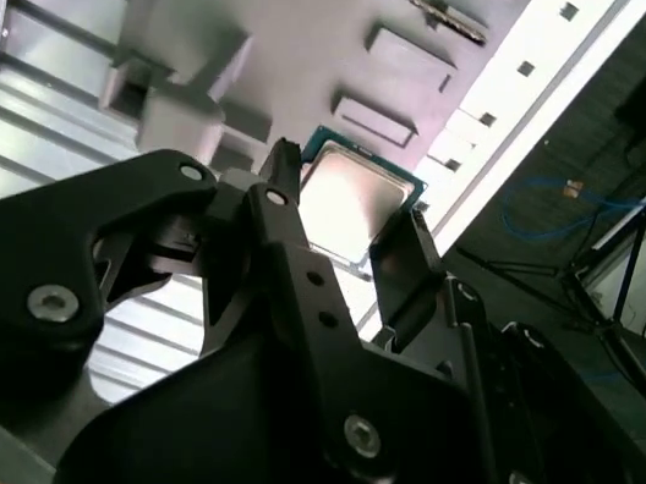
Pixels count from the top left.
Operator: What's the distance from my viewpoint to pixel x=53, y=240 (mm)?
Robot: 72 millimetres
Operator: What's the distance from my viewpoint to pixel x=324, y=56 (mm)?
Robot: 307 millimetres
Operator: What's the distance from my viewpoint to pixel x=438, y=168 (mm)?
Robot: 359 millimetres
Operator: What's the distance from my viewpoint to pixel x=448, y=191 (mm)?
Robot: 370 millimetres
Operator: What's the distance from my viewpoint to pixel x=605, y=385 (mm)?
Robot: 1739 millimetres
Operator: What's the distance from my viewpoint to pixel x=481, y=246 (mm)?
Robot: 1430 millimetres
